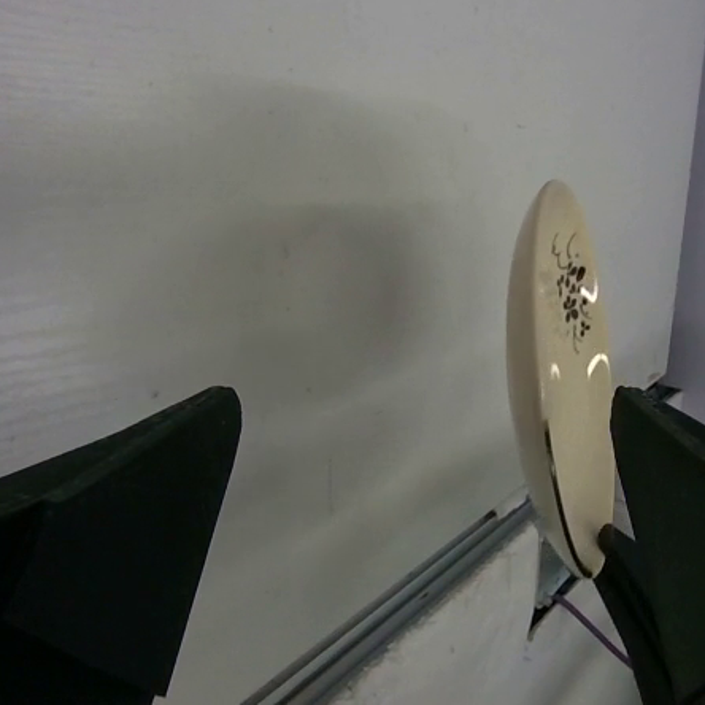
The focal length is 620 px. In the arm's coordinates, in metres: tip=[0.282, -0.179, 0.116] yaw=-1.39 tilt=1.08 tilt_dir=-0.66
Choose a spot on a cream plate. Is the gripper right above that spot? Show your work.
Cream plate: pixel (561, 470)
Where the gripper would land: (156, 330)
Offset right in the picture: about 0.058 m
Offset up in the picture: about -0.040 m
Picture right, in the arm's axes = (cos(yaw), sin(yaw)) = (cos(-1.39), sin(-1.39)) = (0.180, -0.984)
Picture up, in the arm's axes = (-sin(yaw), cos(yaw)) = (0.984, 0.180)
Move = offset right * picture right + offset up * picture up = 0.058 * (0.180, -0.984) + (-0.040) * (0.984, 0.180) = (-0.029, -0.064) m
Target = tip + move = (0.282, -0.179) + (-0.029, -0.064) = (0.253, -0.243) m
Distance to move = sqrt((-0.029)^2 + (-0.064)^2) = 0.070 m
Lined up (within 0.02 m)? 0.070 >= 0.02, so no
